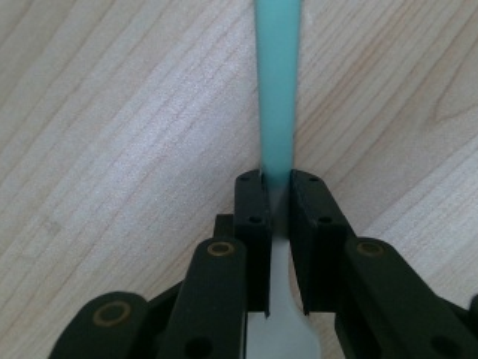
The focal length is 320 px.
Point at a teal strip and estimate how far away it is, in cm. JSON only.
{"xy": [275, 112], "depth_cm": 10.0}
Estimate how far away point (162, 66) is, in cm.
10.2
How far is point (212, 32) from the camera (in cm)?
10.0
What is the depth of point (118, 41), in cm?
10.1
